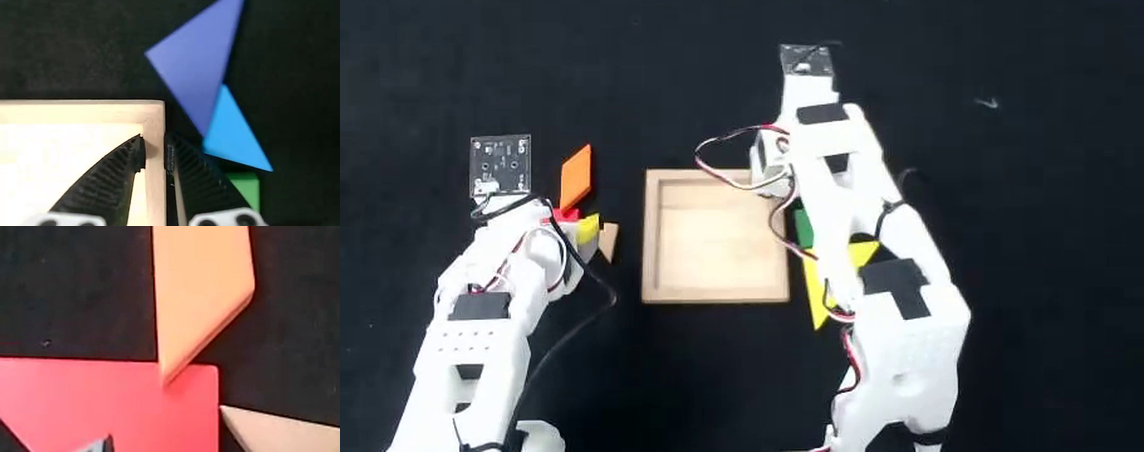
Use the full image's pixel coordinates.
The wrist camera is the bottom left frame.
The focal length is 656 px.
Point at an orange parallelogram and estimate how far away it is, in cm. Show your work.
Position in the image: (203, 263)
Endpoints: (154, 268), (252, 261)
Apparent span = sqrt((252 - 154)^2 + (268 - 261)^2) = 98 px
Actual span ≈ 2.6 cm
Depth = focal length * actual span / apparent span = 656 * 2.6 / 98 = 17.4 cm
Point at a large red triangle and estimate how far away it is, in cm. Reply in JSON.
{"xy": [135, 442], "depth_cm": 16.6}
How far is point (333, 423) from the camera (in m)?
0.170
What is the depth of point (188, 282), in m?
0.174
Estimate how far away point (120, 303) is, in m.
0.180
